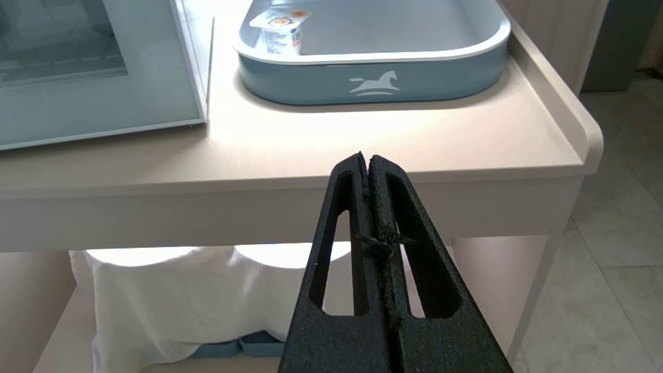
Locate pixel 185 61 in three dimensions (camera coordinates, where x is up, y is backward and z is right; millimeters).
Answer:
(123, -479, -144)

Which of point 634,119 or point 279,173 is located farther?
point 634,119

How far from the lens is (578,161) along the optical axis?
0.464 meters

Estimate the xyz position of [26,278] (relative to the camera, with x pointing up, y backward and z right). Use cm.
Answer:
(-16.4, -85.0, -54.3)

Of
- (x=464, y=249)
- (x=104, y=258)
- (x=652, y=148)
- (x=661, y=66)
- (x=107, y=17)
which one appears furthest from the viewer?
(x=661, y=66)

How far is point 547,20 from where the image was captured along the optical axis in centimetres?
107.3

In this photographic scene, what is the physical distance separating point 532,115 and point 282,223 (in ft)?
0.969

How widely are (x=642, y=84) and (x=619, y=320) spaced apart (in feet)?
4.335

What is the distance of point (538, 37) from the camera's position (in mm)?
1100

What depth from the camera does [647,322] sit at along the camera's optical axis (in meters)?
1.327

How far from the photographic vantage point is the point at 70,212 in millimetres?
497

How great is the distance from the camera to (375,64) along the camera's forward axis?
533 millimetres

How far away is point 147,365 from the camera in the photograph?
836 millimetres

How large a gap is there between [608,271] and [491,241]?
936mm

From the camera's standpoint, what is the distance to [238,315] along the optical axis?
30.16 inches

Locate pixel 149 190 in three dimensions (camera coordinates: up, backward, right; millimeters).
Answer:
(-5, -478, -180)

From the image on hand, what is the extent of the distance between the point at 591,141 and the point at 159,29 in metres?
0.419

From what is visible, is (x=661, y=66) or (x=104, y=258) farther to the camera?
(x=661, y=66)

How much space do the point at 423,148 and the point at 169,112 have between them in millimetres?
267

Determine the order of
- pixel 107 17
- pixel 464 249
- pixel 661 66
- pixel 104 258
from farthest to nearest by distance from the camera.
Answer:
pixel 661 66, pixel 464 249, pixel 104 258, pixel 107 17

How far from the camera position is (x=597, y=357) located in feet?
4.116

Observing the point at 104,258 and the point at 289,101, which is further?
the point at 104,258

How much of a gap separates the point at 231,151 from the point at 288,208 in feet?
0.278
